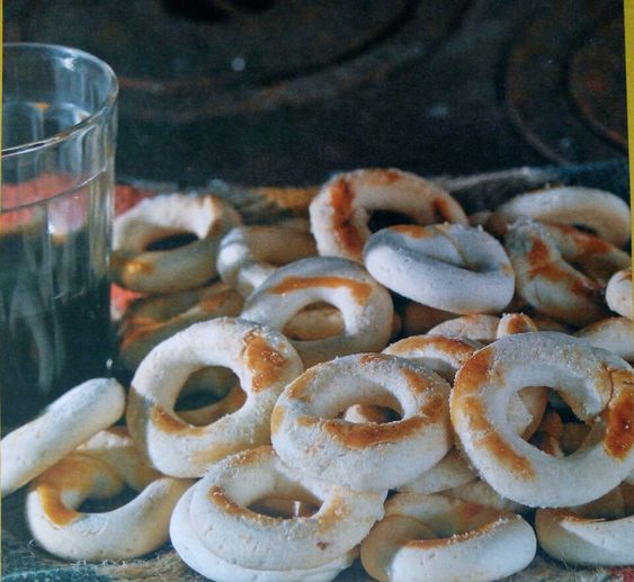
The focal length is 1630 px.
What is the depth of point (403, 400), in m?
0.571
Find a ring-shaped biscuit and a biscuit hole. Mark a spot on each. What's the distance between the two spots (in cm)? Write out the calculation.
Ring-shaped biscuit: pixel (278, 533), depth ≈ 54.4 cm
Biscuit hole: pixel (286, 507), depth ≈ 58.7 cm
Gap in the image plane ≈ 0.3 cm
Depth gap = 58.7 - 54.4 = 4.3 cm
Distance = √(gap in the image plane² + depth gap²) = √(0.3² + 4.3²) = 4.3 cm
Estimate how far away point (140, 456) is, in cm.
61.0
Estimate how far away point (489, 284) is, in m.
0.617
